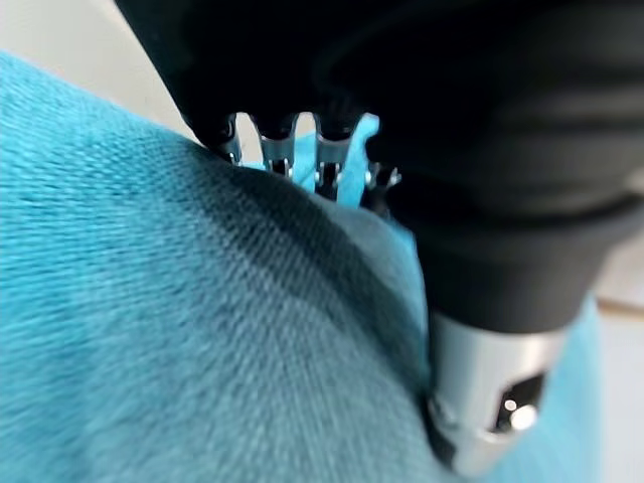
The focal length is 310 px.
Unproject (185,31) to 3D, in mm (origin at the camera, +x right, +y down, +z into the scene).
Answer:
(-29, -46, 64)

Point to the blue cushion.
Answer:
[151,332]

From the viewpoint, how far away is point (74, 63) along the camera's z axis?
16.0cm

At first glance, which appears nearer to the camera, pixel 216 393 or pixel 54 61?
pixel 216 393

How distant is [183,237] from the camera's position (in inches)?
3.39

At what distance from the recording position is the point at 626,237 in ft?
0.166

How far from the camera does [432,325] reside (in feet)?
0.230

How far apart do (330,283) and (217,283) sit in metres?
0.031

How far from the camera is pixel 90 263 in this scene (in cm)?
7.4

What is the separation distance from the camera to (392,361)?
0.087 meters

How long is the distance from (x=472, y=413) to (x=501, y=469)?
0.136 feet

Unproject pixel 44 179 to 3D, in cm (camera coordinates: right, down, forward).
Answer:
(-6.8, -1.9, 7.6)

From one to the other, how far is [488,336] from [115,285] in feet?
0.267

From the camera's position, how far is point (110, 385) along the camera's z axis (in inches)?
2.41

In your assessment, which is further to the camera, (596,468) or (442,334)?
(596,468)

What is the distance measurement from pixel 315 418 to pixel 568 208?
0.063 metres

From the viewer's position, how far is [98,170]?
8.5 centimetres

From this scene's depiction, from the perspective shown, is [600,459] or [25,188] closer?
[25,188]
